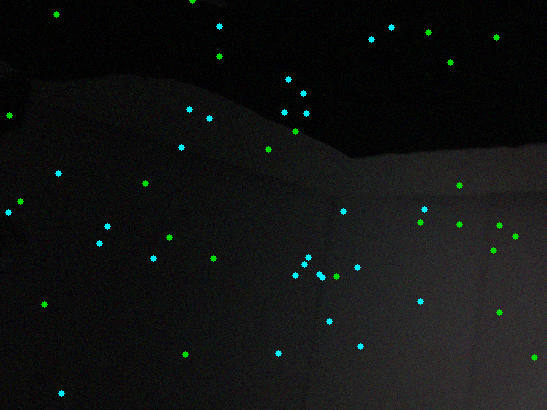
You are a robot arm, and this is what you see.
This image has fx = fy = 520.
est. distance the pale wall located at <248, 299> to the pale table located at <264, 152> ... 370 mm
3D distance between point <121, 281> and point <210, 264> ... 196 mm
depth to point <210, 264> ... 1130 mm
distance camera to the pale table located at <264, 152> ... 991 mm
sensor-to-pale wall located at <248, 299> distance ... 1179 mm
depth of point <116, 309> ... 1003 mm
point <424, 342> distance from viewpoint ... 1101 mm
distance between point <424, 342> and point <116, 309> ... 629 mm
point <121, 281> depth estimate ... 1012 mm
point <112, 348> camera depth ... 993 mm
